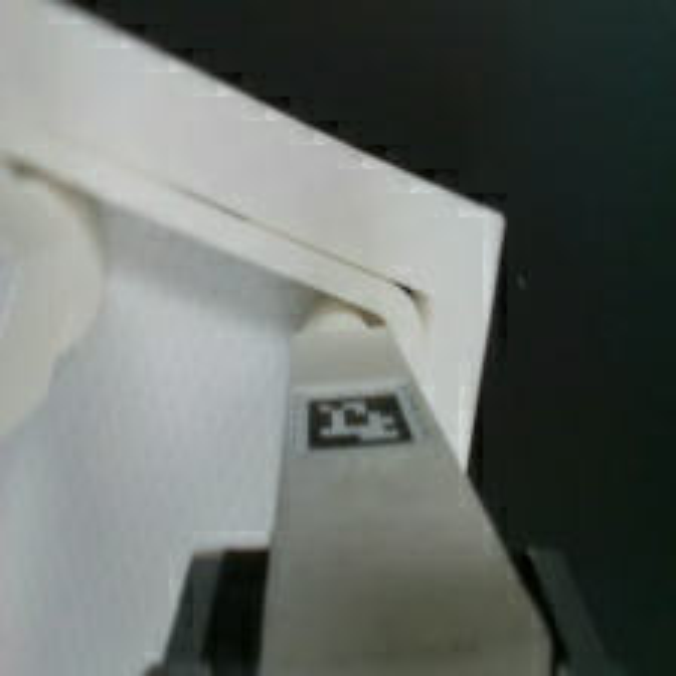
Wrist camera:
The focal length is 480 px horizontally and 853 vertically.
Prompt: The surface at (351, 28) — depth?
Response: 0.178 meters

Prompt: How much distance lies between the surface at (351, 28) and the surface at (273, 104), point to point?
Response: 0.033 meters

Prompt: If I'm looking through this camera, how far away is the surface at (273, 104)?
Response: 0.177 meters

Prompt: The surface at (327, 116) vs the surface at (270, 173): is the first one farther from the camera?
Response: yes

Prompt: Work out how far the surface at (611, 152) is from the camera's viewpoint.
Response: 0.191 meters

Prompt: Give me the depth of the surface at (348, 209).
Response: 0.156 meters

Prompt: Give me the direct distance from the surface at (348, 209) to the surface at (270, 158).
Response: 0.027 meters

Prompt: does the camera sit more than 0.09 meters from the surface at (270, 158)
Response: yes

